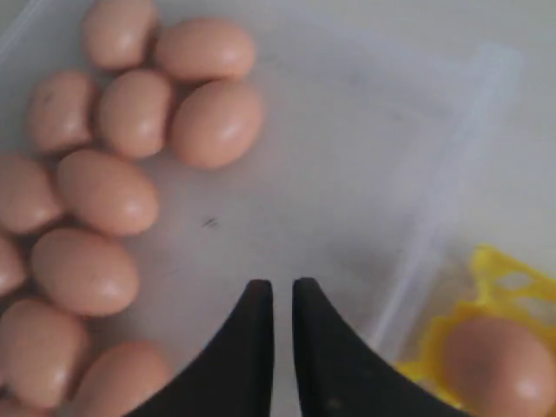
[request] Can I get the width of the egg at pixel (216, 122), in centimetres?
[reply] Approximately 4.7 centimetres.
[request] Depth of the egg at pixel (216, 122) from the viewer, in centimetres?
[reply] The depth is 21.7 centimetres.
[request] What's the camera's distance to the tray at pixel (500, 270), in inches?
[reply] I'd estimate 8.5 inches.
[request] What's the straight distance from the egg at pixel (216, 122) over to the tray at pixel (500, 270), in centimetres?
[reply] That's roughly 16.1 centimetres.
